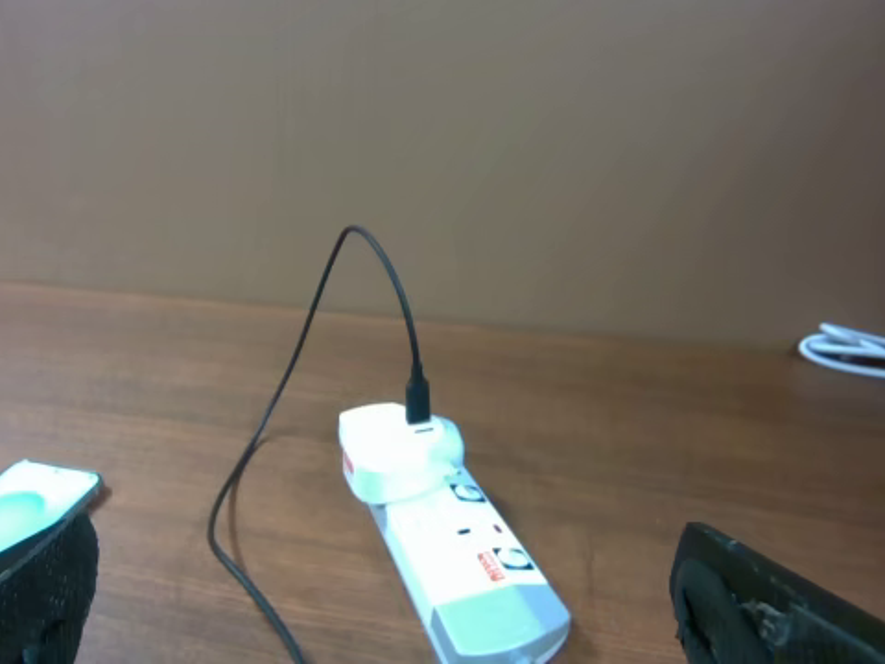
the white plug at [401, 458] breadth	70mm
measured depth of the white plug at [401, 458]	338mm
